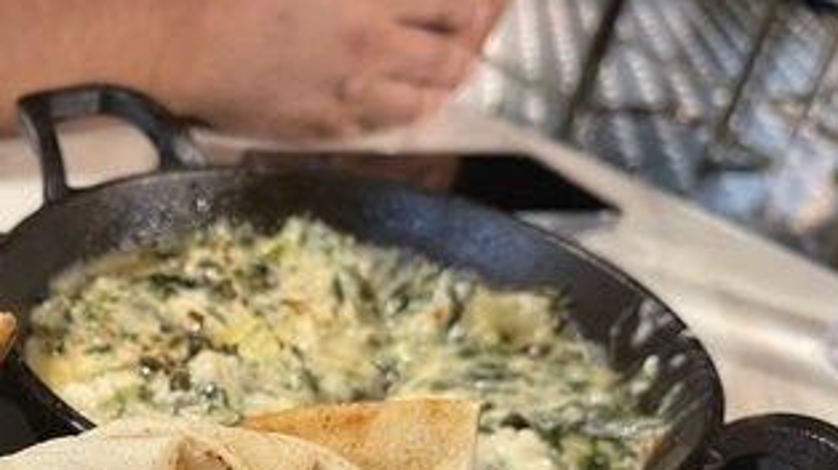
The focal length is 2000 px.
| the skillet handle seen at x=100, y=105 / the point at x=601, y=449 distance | 152 millimeters |
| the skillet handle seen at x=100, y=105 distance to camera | 495 millimeters |
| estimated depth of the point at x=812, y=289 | 596 millimeters |
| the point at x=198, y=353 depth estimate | 450 millimeters |
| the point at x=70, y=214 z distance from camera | 461 millimeters |
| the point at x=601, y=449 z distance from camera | 439 millimeters |
